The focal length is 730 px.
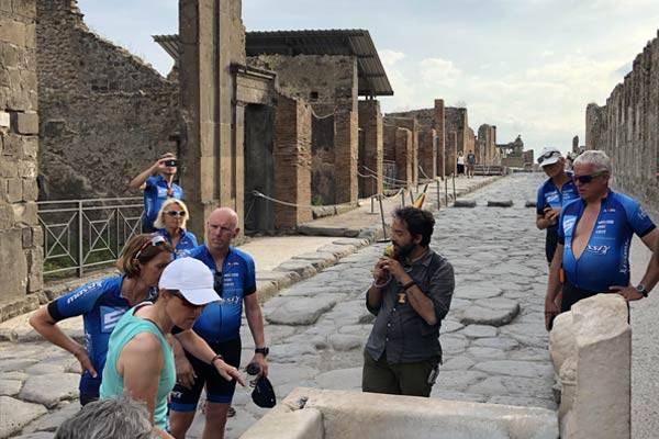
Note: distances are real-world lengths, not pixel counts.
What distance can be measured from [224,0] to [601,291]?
9.21 metres

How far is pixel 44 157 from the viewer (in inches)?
547

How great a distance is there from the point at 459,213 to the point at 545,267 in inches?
313

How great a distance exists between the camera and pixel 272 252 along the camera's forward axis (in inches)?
439

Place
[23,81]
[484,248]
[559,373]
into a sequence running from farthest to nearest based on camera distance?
[484,248], [23,81], [559,373]

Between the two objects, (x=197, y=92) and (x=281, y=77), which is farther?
(x=281, y=77)

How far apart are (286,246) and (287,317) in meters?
5.05

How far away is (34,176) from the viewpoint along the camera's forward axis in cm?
750

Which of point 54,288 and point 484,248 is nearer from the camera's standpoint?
point 54,288

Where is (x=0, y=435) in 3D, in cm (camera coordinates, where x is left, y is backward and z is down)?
(185, -413, 121)

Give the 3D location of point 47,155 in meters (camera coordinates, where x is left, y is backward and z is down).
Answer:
(5.33, -13.89, -1.22)

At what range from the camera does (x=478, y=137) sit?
162ft

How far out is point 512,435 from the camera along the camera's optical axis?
2785 millimetres

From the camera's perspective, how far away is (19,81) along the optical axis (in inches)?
285

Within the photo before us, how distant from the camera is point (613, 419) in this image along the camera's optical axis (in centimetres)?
250

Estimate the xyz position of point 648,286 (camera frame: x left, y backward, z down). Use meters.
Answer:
(-1.65, -3.80, 0.35)

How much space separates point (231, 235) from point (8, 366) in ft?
8.83

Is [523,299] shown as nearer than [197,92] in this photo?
Yes

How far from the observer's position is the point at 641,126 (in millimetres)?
16125

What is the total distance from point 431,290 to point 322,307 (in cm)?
384

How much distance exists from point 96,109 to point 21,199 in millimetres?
6701

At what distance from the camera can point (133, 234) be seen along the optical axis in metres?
9.84

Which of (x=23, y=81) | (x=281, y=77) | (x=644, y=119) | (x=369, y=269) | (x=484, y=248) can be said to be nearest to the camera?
(x=23, y=81)
